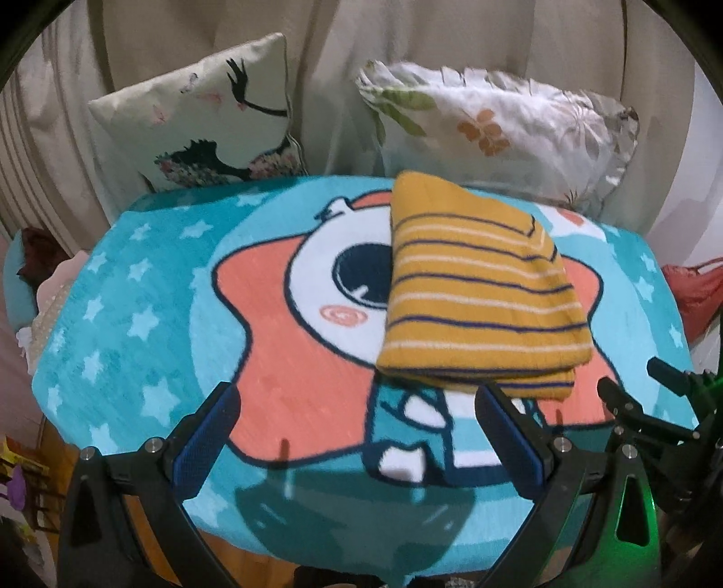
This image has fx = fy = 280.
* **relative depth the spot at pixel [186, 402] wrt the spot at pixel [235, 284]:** -8.2 cm
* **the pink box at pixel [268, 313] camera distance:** pink box not found
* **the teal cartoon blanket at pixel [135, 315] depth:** 28.0 cm
